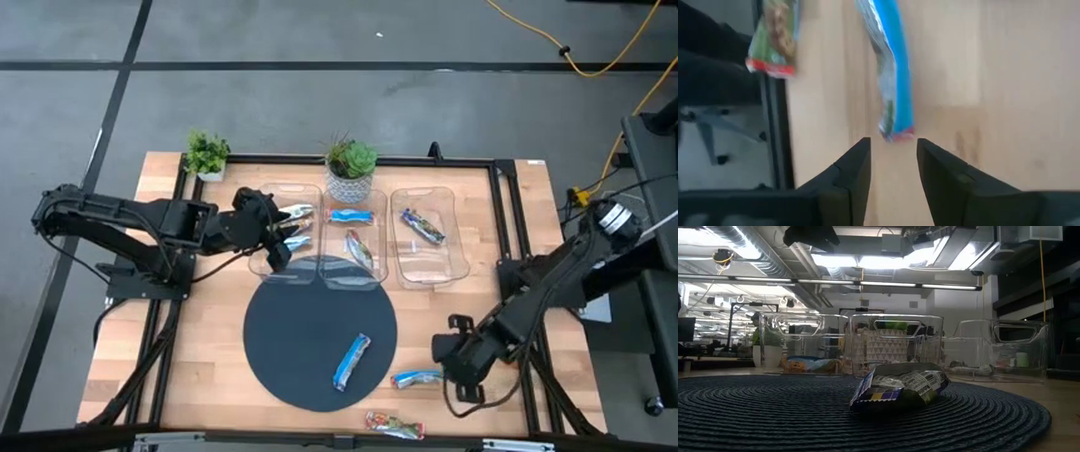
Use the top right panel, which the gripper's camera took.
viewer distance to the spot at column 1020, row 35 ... 152 millimeters
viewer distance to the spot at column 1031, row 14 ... 148 millimeters
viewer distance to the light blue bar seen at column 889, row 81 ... 157 millimeters
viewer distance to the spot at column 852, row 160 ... 75 millimeters
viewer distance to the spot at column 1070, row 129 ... 150 millimeters
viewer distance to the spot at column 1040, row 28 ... 148 millimeters
